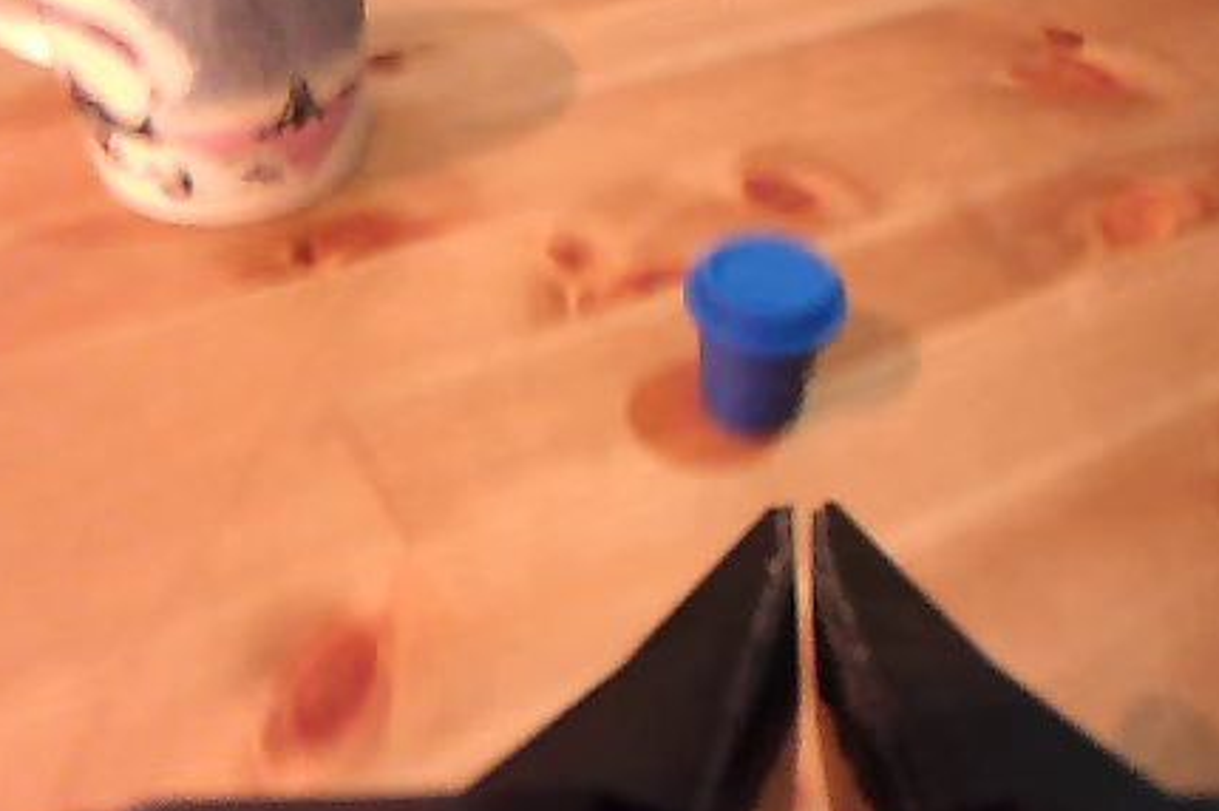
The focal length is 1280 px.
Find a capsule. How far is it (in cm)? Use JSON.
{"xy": [764, 336], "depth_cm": 27.5}
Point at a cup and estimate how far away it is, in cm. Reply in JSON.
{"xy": [185, 1], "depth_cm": 29.2}
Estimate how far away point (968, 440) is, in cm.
31.2
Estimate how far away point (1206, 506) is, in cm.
30.4
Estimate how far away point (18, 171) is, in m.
0.349
